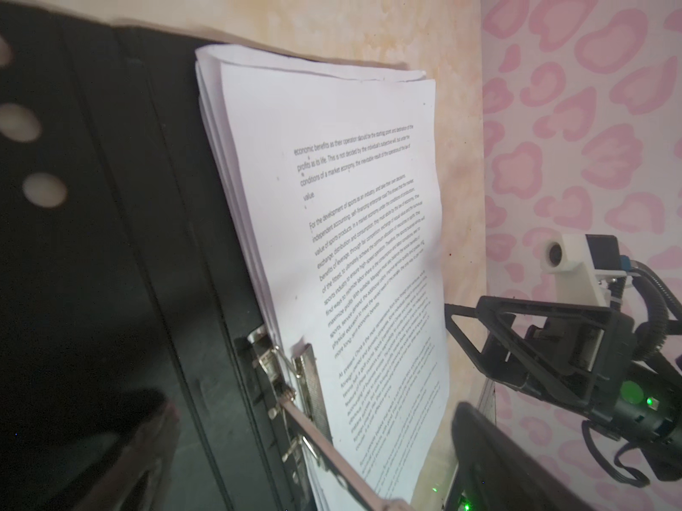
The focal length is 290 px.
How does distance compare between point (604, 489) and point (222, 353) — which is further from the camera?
point (604, 489)

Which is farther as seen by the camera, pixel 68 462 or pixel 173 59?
pixel 173 59

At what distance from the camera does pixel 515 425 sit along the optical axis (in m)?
0.643

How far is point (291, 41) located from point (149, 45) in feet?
0.245

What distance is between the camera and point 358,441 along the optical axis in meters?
0.186

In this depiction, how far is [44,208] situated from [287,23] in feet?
0.420

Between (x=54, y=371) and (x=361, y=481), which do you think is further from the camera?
(x=361, y=481)

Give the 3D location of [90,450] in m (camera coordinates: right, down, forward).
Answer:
(-0.070, 0.051, 0.073)

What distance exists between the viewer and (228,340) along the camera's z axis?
4.28 inches

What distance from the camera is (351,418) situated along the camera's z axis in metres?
0.178

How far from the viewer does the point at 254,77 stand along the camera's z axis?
11.1cm

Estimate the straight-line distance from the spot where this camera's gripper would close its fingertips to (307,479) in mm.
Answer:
80

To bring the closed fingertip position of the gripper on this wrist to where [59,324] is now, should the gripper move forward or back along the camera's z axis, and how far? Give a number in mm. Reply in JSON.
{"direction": "back", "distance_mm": 26}

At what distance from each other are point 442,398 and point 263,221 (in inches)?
12.24

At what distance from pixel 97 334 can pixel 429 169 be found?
0.877ft

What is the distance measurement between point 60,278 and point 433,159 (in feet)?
0.926

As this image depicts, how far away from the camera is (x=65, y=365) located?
0.225 ft

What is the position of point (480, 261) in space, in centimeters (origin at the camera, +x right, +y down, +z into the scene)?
(23.4, 1.0, 51.4)

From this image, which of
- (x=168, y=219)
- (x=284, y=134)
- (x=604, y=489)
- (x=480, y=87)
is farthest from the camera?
(x=604, y=489)

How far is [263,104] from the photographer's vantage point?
0.115 m

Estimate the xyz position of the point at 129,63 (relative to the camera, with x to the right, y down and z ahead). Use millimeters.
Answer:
(-64, -54, 80)

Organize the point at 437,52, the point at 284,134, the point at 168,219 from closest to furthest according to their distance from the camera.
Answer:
the point at 168,219 < the point at 284,134 < the point at 437,52

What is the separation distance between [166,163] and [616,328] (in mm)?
271

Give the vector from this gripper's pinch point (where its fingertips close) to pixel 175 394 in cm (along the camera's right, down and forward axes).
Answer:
(-4.6, -0.7, -0.1)

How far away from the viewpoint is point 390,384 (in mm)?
223

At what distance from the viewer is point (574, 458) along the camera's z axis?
0.599 m

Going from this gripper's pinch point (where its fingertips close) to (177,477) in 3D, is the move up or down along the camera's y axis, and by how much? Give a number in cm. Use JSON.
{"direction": "down", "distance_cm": 2.1}
